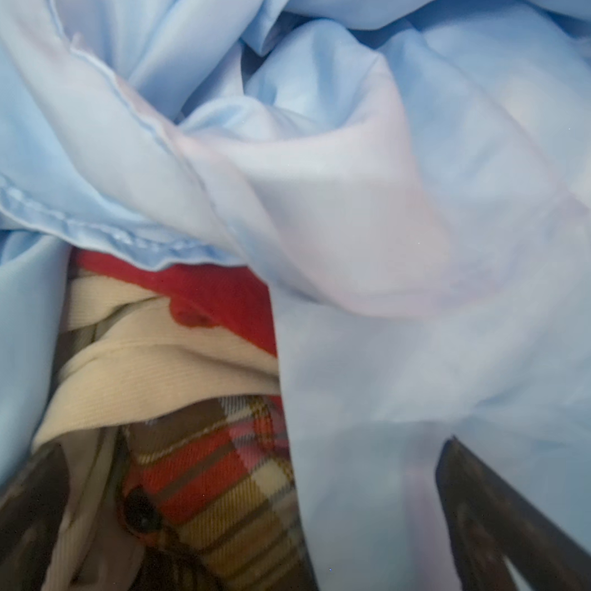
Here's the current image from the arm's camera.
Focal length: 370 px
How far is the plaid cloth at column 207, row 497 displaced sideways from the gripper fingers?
left 0.010 meters
